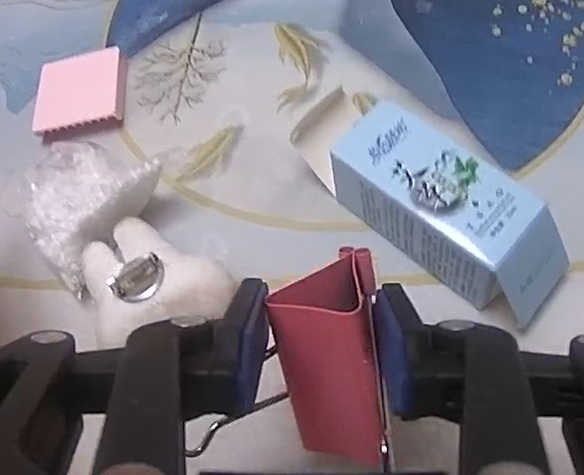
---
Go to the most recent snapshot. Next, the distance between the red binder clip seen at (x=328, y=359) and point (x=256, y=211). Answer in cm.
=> 11.9
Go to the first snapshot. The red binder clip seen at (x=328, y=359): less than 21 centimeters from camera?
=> Yep.
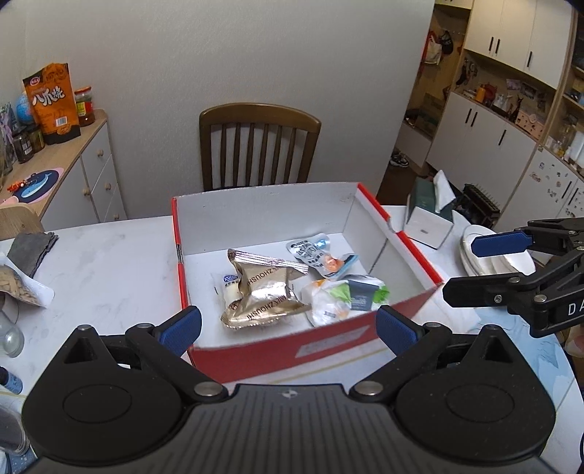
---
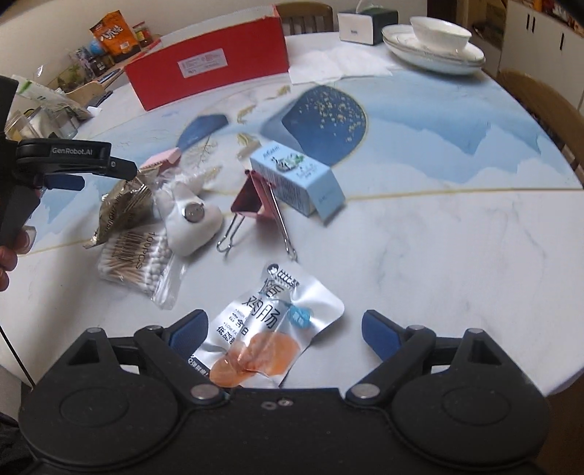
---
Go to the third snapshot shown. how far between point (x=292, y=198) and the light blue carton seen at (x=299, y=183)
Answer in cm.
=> 2.4
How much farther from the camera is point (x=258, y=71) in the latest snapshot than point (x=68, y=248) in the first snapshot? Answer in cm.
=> 15.8
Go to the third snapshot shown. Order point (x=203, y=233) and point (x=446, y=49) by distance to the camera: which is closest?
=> point (x=203, y=233)
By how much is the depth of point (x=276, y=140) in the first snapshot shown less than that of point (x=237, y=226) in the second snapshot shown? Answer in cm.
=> 13.3
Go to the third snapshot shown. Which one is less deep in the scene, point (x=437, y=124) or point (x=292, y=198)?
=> point (x=292, y=198)
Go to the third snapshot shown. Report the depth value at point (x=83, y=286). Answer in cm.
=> 22.9
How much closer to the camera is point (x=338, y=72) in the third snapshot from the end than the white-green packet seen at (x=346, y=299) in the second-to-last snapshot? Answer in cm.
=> 5.2
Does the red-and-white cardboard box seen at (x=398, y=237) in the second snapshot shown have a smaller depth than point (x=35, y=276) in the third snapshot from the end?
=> Nope.
